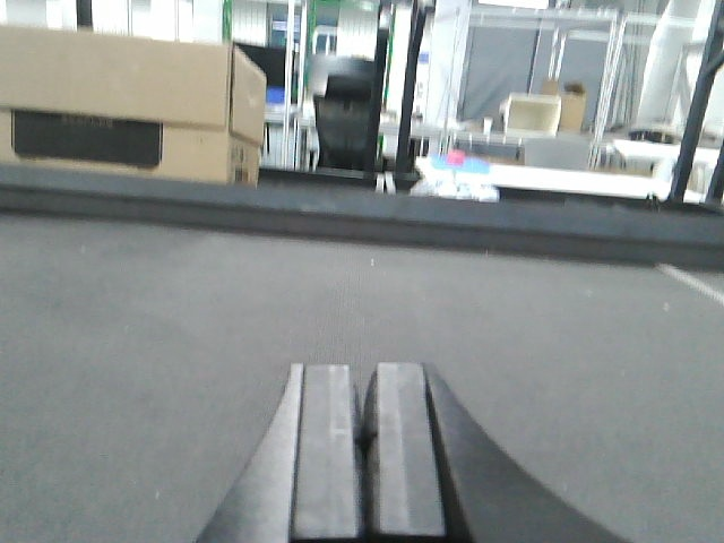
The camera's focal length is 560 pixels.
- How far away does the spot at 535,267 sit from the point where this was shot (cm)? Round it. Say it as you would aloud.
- eighty-five centimetres
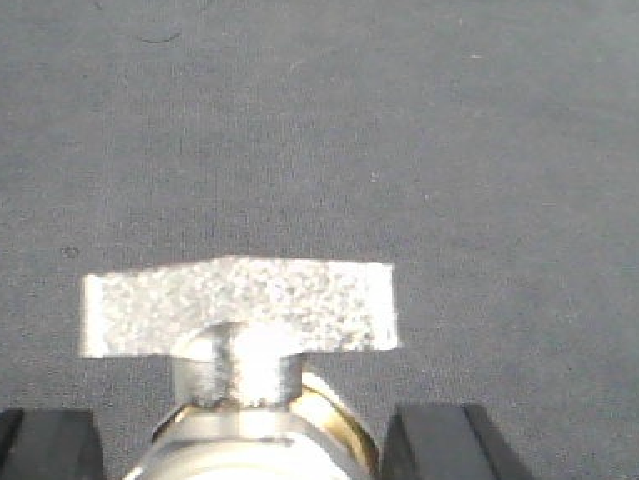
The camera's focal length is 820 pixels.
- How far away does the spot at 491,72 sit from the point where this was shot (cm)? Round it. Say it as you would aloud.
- sixty-eight centimetres
